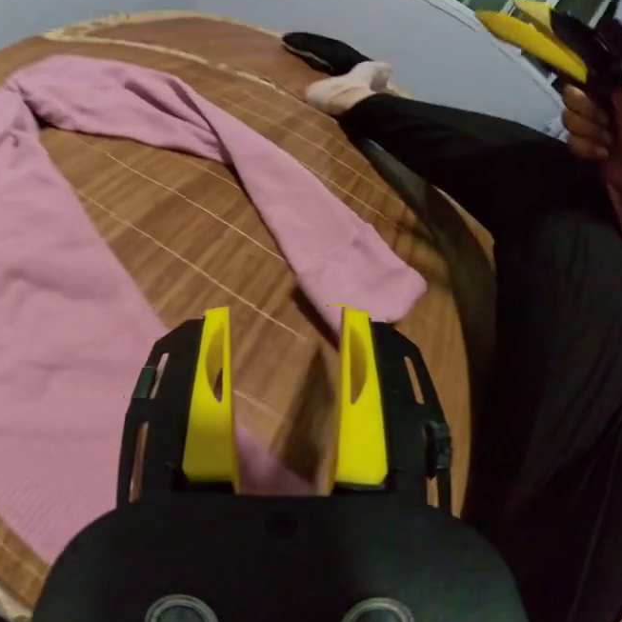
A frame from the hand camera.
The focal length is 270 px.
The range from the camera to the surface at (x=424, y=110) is 374 mm.
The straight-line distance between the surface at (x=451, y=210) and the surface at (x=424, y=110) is 230 mm.
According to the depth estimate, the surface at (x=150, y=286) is 197 mm from the camera.
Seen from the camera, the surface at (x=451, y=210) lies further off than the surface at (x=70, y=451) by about 409 mm.
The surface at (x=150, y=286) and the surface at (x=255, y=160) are 202 mm apart.
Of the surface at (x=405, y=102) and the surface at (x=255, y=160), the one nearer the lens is the surface at (x=255, y=160).
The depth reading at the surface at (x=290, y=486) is 175 mm.
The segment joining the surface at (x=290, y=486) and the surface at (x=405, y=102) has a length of 595 mm.
